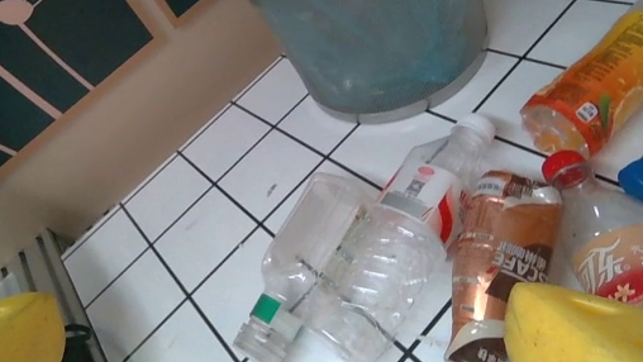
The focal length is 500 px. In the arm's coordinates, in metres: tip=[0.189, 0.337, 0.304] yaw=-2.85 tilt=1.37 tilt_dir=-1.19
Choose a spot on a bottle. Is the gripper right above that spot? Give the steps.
Bottle: pixel (586, 105)
Spot straight below the gripper: below the image
Gap right in the image ≈ 0.151 m
Gap up in the image ≈ 0.244 m
Image right, in the arm's axes = (cos(yaw), sin(yaw)) = (cos(-2.85), sin(-2.85)) = (-0.958, -0.287)
Image up, in the arm's axes = (-sin(yaw), cos(yaw)) = (0.287, -0.958)
Move = gap right × image right + gap up × image up = 0.151 × (-0.958, -0.287) + 0.244 × (0.287, -0.958) = (-0.075, -0.277) m
New position = tip + move = (0.189, 0.337) + (-0.075, -0.277) = (0.114, 0.060) m
Distance to move = √((-0.075)² + (-0.277)²) = 0.287 m
Lined up (within 0.02 m)? 0.287 ≥ 0.02, so no
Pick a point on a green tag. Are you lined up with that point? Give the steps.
Green tag: pixel (265, 309)
Spot straight below the gripper: below the image
Gap right in the image ≈ -0.125 m
Gap up in the image ≈ 0.164 m
Image right, in the arm's axes = (cos(yaw), sin(yaw)) = (cos(-2.85), sin(-2.85)) = (-0.958, -0.287)
Image up, in the arm's axes = (-sin(yaw), cos(yaw)) = (0.287, -0.958)
Move = gap right × image right + gap up × image up = -0.125 × (-0.958, -0.287) + 0.164 × (0.287, -0.958) = (0.167, -0.121) m
New position = tip + move = (0.189, 0.337) + (0.167, -0.121) = (0.356, 0.216) m
Distance to move = √(0.167² + (-0.121)²) = 0.206 m
Lined up (within 0.02 m)? 0.206 ≥ 0.02, so no
